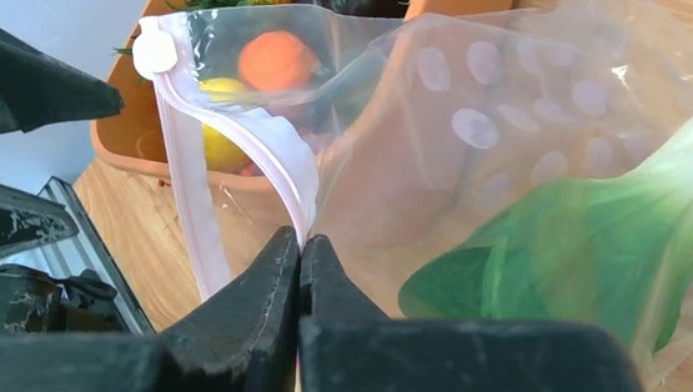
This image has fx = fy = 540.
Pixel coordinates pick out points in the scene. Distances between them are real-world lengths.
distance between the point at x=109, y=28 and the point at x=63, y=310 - 0.387 meters
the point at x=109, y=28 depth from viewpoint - 0.683 meters
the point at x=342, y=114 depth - 0.197 meters
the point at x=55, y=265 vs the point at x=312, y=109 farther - The point at x=55, y=265
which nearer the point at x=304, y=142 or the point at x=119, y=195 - The point at x=304, y=142
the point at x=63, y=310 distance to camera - 0.481 meters
